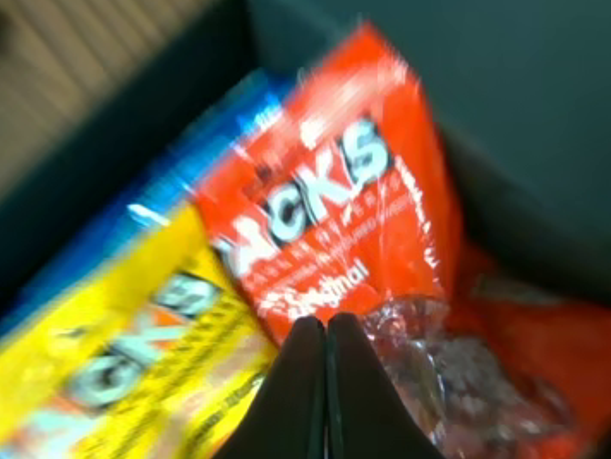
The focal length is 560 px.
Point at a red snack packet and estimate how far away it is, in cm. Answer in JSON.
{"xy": [328, 207], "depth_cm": 18.0}
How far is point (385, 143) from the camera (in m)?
0.172
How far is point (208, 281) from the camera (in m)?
0.188
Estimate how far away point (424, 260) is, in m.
0.171
